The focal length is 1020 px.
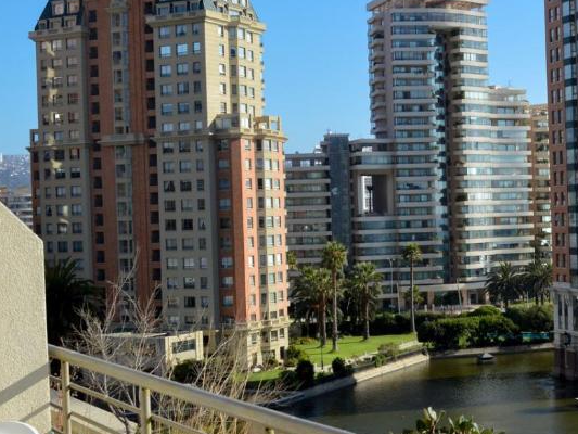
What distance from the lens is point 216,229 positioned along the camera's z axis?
196 feet

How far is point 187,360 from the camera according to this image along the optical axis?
50.7 metres

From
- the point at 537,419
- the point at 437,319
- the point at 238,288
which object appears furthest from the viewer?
the point at 437,319

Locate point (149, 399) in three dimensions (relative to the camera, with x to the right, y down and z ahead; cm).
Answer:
(-54, 71, 402)

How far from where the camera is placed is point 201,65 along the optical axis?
60.2 m

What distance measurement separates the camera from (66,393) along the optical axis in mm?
4975

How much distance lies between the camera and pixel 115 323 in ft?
194

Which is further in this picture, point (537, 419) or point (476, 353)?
point (476, 353)

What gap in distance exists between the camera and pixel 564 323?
189 feet

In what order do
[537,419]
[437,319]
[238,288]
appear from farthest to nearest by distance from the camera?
[437,319]
[238,288]
[537,419]

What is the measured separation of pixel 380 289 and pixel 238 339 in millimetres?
31662

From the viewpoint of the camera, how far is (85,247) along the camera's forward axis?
64972mm

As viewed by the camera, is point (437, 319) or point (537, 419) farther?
point (437, 319)

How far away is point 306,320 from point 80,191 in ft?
57.1

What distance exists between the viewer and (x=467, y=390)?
52892 mm

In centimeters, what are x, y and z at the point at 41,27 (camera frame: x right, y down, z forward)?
(-1590, -1221, 6709)

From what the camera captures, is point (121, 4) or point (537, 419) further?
point (121, 4)

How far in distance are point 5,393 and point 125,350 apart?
96.3 ft

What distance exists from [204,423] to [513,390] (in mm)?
46907

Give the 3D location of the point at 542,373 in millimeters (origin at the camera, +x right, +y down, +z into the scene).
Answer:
(14753, 9122, 58478)

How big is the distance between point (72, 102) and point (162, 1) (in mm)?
9377

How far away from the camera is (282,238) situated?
63072 millimetres

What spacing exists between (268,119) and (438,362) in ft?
60.4
